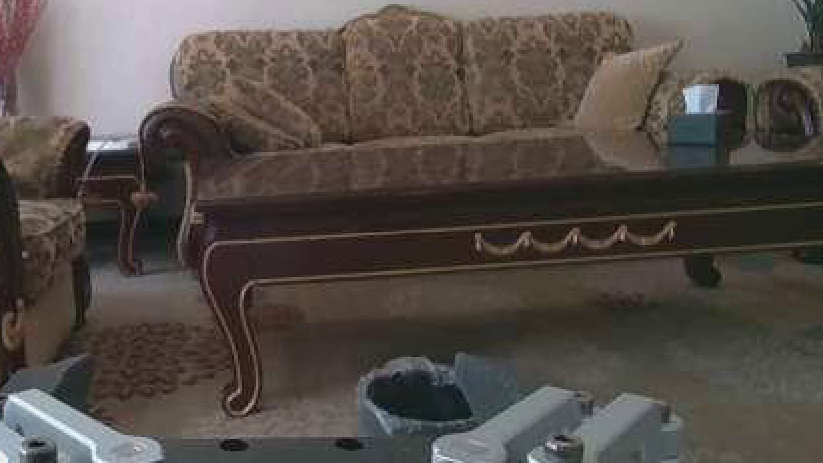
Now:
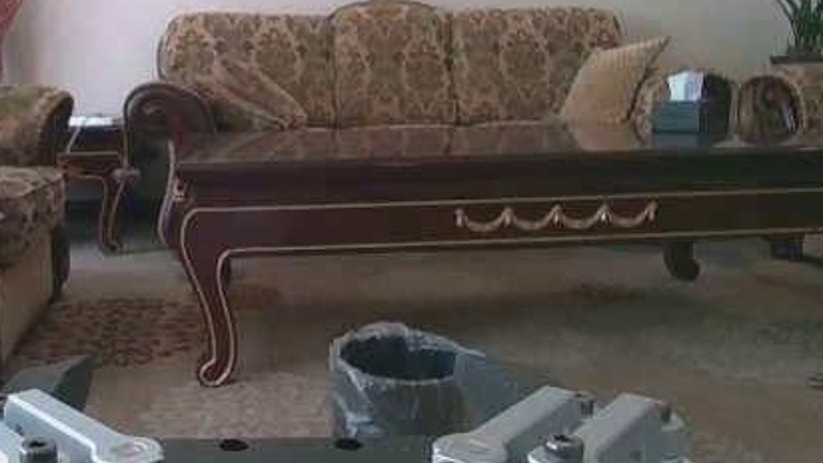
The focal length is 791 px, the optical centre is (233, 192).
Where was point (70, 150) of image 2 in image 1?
[88, 175]
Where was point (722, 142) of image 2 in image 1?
[738, 151]
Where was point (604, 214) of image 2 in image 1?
[622, 234]
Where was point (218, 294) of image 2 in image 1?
[241, 322]
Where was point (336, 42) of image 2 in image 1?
[348, 56]
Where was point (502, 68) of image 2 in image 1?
[514, 76]
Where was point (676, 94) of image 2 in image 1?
[691, 107]
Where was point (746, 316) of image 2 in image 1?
[769, 326]
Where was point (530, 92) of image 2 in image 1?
[543, 99]
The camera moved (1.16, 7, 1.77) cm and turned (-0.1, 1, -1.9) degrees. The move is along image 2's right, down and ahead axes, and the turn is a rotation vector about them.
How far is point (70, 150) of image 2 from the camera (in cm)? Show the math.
In image 1: (88, 175)
Lens distortion: small
Corrected for the turn = (88, 175) rotated by (0.1, -1, 1.9) degrees = (74, 169)
Disparity in y = 169 − 150 = 19 px
Pixels from centre = 169 − 192 = -23 px
Depth = (focal length × move down − pixels from centre × move ahead) / disparity = (791 × 7 − (-23) × 1.77) / 19 = (5537 − (-40.71)) / 19 = 5577.71 / 19 = 293.6 cm
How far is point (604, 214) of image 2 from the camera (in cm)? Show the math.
In image 1: (622, 234)
Lens distortion: small
Corrected for the turn = (622, 234) rotated by (0.1, -1, 1.9) degrees = (603, 245)
Disparity in y = 245 − 214 = 31 px
Pixels from centre = 245 − 192 = 53 px
Depth = (focal length × move down − pixels from centre × move ahead) / disparity = (791 × 7 − 53 × 1.77) / 31 = (5537 − 93.81) / 31 = 5443.19 / 31 = 175.6 cm
